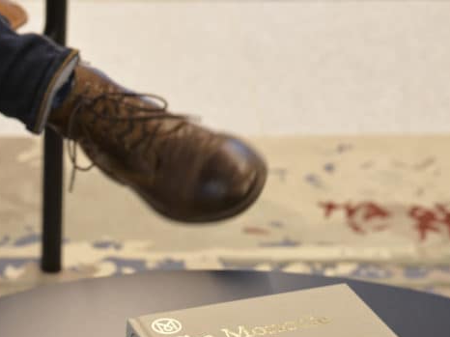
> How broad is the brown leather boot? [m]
0.10 meters
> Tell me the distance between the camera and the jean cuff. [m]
1.96 meters
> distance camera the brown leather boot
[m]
2.01 meters
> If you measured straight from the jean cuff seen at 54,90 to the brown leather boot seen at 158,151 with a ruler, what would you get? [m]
0.14 meters
